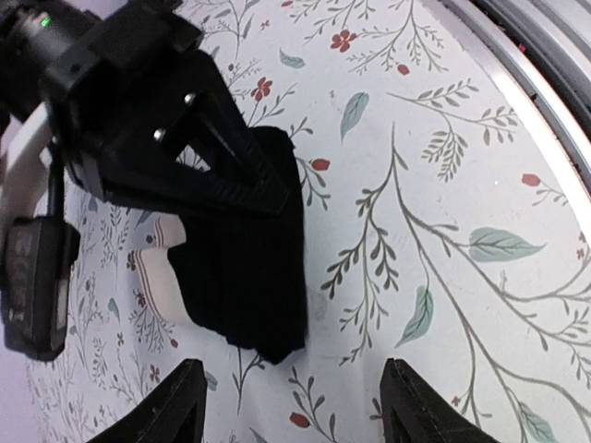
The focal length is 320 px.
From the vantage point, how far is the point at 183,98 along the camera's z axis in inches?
4.49

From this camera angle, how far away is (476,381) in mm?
102

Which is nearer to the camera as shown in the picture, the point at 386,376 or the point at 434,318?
the point at 386,376

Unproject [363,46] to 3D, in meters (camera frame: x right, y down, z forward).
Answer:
(0.042, -0.102, 0.167)

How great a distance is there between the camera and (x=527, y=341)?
0.10m

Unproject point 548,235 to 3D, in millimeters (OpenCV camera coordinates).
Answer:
(105, 8, 100)

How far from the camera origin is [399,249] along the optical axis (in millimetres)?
133

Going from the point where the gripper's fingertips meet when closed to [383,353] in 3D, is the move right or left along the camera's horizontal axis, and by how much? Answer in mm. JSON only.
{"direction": "right", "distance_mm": 39}

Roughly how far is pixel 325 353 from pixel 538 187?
0.400 feet

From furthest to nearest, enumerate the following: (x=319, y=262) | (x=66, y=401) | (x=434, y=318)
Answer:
(x=66, y=401)
(x=319, y=262)
(x=434, y=318)

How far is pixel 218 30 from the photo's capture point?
0.828 feet

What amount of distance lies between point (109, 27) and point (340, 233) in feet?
0.42

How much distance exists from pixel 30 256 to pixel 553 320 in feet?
0.64

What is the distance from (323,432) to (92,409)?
26.0 centimetres

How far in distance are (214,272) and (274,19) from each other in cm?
19.4

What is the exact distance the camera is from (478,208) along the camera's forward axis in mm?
118

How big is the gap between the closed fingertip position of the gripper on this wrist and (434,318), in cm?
6.4

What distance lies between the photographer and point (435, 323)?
0.385 ft

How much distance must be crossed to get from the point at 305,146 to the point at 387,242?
71 mm

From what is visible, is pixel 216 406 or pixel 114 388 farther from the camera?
pixel 114 388

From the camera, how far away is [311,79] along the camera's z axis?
18.1 cm

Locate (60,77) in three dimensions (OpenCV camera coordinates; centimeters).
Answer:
(-6.8, -4.1, 6.8)

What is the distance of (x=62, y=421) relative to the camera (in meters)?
0.27

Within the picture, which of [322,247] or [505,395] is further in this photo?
[322,247]

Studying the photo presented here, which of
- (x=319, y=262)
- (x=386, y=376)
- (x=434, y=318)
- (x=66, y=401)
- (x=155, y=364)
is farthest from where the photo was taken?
(x=66, y=401)

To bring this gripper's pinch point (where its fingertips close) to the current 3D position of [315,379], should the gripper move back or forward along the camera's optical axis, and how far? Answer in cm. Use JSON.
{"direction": "forward", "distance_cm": 4.4}

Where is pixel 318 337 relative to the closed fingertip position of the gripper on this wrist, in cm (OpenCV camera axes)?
(1.2, 0.6, 4.9)
